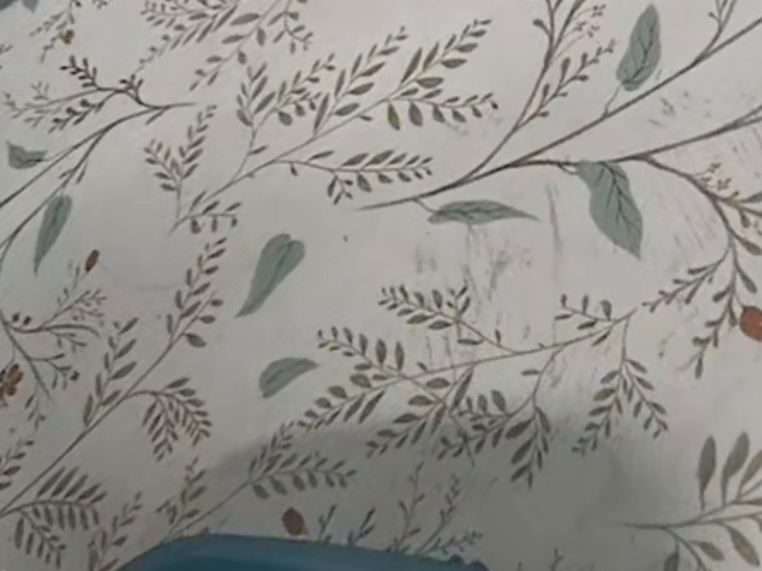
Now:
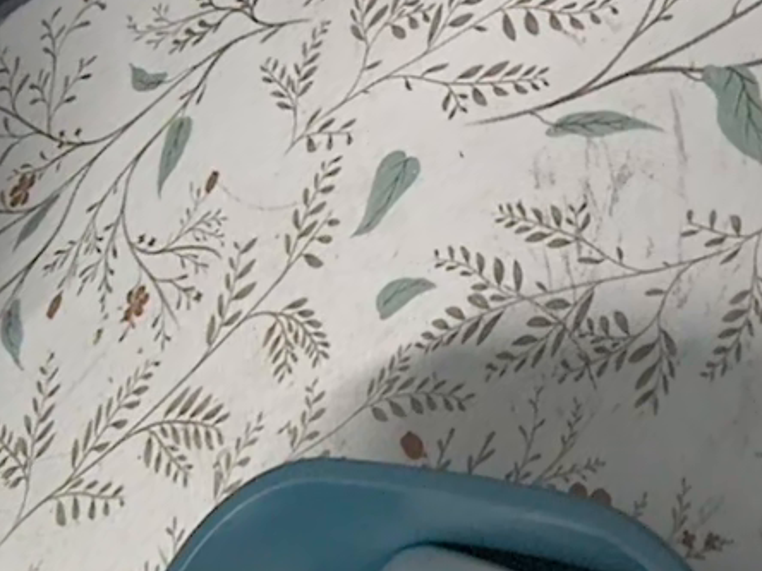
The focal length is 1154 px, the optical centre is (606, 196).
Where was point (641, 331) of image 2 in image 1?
[517, 409]
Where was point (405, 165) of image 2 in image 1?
[290, 248]
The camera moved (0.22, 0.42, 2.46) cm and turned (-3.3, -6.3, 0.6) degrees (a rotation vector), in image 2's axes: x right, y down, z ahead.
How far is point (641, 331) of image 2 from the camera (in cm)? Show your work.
In image 1: (517, 409)
Lens distortion: small, but non-square pixels can throw off triangulation
Depth by eye ≈ 32.7 cm
